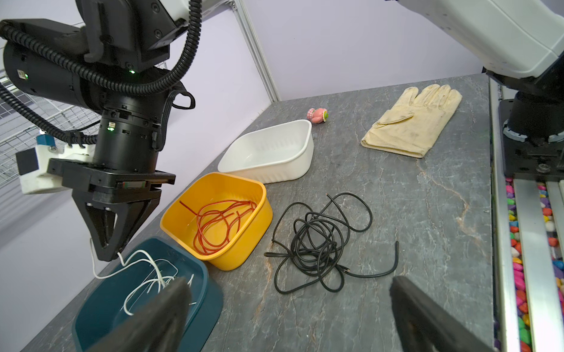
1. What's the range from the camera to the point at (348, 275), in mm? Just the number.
284
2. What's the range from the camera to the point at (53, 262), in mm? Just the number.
486
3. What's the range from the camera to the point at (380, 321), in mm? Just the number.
235
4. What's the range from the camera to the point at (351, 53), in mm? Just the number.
660
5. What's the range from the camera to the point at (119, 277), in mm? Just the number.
396
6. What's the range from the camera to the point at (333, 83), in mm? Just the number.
757
